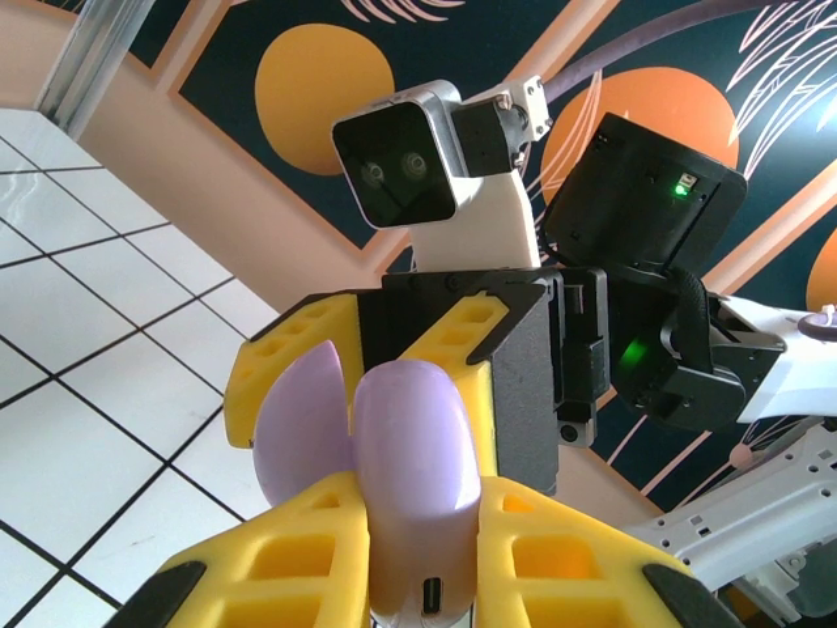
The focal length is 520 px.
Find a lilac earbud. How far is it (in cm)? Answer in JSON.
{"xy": [413, 444], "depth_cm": 8.0}
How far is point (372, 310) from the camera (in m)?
0.189
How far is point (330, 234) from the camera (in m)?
0.691
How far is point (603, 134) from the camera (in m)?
0.218
